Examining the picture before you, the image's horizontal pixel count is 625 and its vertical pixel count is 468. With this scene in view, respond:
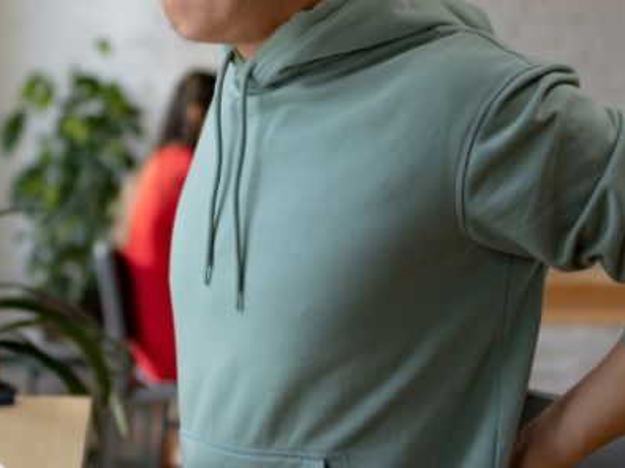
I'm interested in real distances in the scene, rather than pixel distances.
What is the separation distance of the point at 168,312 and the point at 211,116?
130 inches

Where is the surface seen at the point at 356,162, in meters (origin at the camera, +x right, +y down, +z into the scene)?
(0.04, -0.06, 1.41)

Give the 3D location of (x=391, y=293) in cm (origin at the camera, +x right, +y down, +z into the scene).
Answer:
(6, 5, 139)

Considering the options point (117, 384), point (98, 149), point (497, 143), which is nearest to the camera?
point (497, 143)

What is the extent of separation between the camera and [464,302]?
141cm

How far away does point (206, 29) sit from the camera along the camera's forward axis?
1.48 m

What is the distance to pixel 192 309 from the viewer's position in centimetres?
155

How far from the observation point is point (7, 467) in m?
1.65

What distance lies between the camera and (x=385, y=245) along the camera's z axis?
4.53 ft

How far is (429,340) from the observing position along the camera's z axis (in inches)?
55.3

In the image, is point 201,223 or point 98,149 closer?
point 201,223

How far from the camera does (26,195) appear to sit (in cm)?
570

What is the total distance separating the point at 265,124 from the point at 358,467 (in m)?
0.32

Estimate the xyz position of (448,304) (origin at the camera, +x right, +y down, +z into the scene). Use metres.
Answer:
(0.11, 0.06, 1.41)

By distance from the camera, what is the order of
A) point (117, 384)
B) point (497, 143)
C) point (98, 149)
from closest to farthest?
point (497, 143), point (117, 384), point (98, 149)

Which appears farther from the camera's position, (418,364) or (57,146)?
(57,146)

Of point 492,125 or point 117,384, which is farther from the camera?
point 117,384

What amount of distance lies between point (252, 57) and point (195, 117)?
356 cm

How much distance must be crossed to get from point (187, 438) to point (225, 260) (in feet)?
0.58

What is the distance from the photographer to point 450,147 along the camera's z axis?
1.36m

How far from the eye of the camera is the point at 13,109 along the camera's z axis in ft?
19.6

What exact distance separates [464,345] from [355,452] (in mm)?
128

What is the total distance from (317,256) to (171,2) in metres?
0.26
